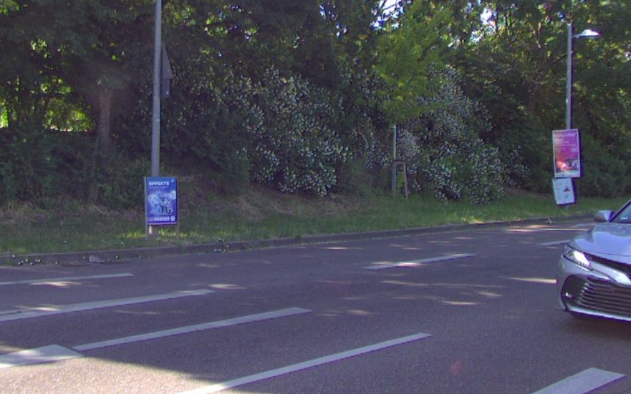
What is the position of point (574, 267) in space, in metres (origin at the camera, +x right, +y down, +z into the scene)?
(2.43, 0.64, 7.54)

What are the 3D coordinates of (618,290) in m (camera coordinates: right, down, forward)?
(2.53, 0.76, 6.81)

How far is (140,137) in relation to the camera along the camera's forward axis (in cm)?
1819

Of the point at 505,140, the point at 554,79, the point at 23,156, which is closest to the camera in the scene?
the point at 23,156

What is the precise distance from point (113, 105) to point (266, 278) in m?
8.11

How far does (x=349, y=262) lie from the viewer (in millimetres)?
11805

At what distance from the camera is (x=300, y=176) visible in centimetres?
2080

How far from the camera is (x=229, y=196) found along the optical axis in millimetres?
18349

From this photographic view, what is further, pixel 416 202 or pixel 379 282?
pixel 416 202

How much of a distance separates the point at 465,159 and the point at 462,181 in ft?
12.6

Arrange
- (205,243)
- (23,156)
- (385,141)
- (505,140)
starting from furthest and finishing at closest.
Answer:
(505,140) → (385,141) → (23,156) → (205,243)

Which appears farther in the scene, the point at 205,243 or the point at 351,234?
the point at 351,234

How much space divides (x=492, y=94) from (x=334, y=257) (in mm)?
20514

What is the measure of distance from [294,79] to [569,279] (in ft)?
55.0

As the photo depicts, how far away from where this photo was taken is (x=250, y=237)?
558 inches

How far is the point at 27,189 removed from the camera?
14.4 metres

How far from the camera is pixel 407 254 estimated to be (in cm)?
1324

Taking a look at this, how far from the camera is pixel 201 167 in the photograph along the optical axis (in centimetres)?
1947

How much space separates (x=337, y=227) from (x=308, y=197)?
470 centimetres

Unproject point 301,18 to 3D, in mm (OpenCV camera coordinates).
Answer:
(-317, -3698, 15405)

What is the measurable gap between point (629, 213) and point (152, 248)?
286 inches

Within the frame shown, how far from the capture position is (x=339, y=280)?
988 cm

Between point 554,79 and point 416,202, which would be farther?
point 554,79
